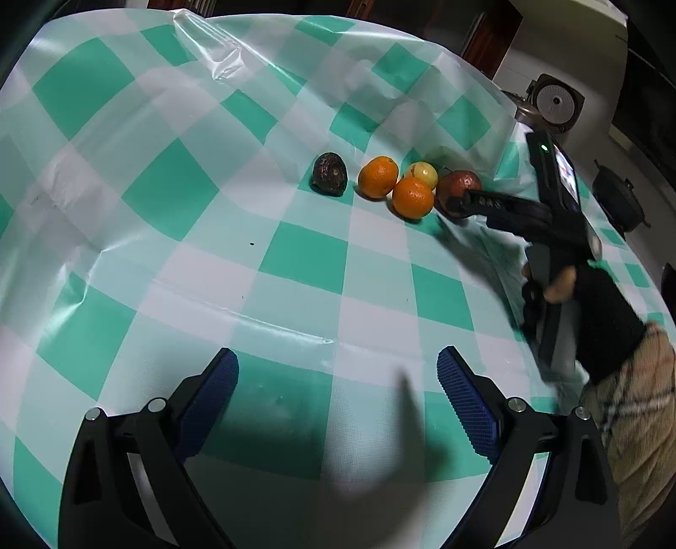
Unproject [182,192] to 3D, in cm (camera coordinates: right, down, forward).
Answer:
(-10.8, -5.8, 15.2)

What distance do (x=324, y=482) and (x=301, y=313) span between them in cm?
9.3

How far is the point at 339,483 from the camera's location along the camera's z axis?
9.1cm

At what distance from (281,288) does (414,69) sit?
30.1 centimetres

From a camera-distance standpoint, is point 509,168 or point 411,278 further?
point 509,168

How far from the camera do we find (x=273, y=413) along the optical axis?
106 millimetres

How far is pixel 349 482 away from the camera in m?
0.09

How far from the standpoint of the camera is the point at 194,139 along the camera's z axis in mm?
146

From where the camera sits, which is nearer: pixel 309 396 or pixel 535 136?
pixel 309 396

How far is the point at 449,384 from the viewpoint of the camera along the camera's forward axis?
0.10 meters

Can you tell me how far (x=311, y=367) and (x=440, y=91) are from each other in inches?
13.07

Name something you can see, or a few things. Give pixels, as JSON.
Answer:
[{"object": "red apple", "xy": [458, 186]}, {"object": "small yellow fruit", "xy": [422, 173]}]

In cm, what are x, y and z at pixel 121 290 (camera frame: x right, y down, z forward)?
(-12.4, 0.8, 11.2)

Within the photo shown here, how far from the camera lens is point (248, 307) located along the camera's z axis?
13.9 cm

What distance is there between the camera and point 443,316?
0.607ft

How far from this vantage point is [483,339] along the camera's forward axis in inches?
7.20

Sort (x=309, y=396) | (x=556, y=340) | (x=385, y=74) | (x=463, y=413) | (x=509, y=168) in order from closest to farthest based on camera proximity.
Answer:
1. (x=463, y=413)
2. (x=309, y=396)
3. (x=556, y=340)
4. (x=385, y=74)
5. (x=509, y=168)

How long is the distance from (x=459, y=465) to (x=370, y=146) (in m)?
0.35
